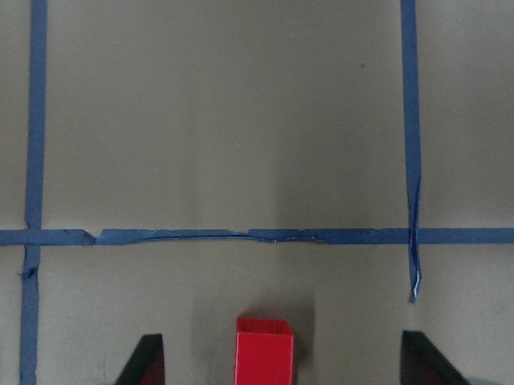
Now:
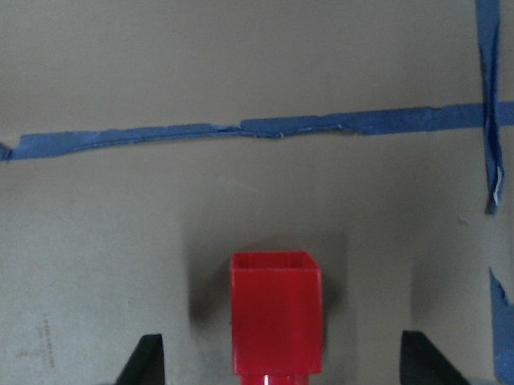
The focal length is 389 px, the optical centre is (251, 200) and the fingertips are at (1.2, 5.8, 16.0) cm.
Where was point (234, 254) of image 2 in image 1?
[238, 319]
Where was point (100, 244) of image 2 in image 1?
[147, 306]
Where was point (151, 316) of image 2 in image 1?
[176, 359]
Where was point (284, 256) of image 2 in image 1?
[271, 323]
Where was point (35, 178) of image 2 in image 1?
[108, 258]
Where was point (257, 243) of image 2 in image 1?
[253, 310]
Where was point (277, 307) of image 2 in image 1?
[264, 360]
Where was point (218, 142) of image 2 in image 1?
[233, 242]
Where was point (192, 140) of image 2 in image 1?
[216, 240]
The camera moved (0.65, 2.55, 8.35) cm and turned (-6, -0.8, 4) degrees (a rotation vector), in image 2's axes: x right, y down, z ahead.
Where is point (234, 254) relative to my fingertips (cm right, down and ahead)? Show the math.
Same point in image 1: (238, 319)
Lens distortion: small
Corrected for the turn = (238, 319) rotated by (6, 0.8, -4) degrees = (250, 276)
Disparity in y = 276 - 254 = 22 px
Pixels from centre = 276 - 200 = 76 px
Depth = (focal length · move down - pixels from centre · move ahead) / disparity = (389 · 2.55 - 76 · 8.35) / 22 = (991.95 - 634.6) / 22 = 357.35 / 22 = 16.2 cm
Right of the camera = (x - centre x) · depth / focal length = (234 - 251) · 16.2 / 389 = -0.7 cm
Down from the camera = (y - centre y) · depth / focal length = (254 - 200) · 16.2 / 389 = 2.2 cm
Offset = (right, down, depth) - fingertips = (-0.7, 2.2, 16.2) - (1.2, 5.8, 16.0) = (-1.9, -3.6, 0.2) cm
If I closed now, would that point be between the fingertips? no
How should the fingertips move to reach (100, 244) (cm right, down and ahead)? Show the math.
Same point in image 1: (147, 306)
Lens distortion: small
Corrected for the turn = (147, 306) rotated by (6, 0.8, -4) degrees = (161, 270)
Disparity in x = 161 - 100 = 61 px
Pixels from centre = 161 - 251 = -90 px
Depth = (focal length · move right - pixels from centre · move ahead) / disparity = (389 · 0.65 - (-90) · 8.35) / 61 = (252.85 - (-751.5)) / 61 = 1004.35 / 61 = 16.5 cm
Right of the camera = (x - centre x) · depth / focal length = (100 - 251) · 16.5 / 389 = -6.4 cm
Down from the camera = (y - centre y) · depth / focal length = (244 - 200) · 16.5 / 389 = 1.9 cm
Offset = (right, down, depth) - fingertips = (-6.4, 1.9, 16.5) - (1.2, 5.8, 16.0) = (-7.6, -3.9, 0.5) cm
If I closed now, would that point be between the fingertips? no
